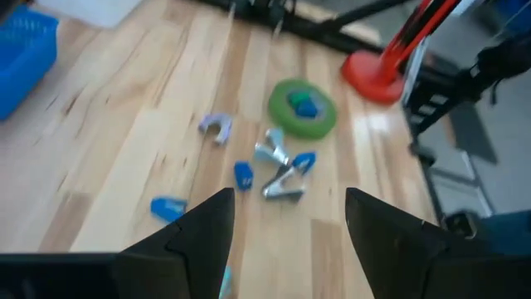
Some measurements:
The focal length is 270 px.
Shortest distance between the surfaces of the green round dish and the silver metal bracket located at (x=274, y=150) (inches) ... 0.4 inches
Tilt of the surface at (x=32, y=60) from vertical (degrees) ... 10°
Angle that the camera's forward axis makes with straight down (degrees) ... 39°
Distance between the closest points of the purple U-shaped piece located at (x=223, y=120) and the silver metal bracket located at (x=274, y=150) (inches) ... 1.6 inches
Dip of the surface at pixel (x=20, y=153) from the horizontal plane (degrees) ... 0°
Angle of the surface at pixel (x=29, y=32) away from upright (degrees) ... 10°
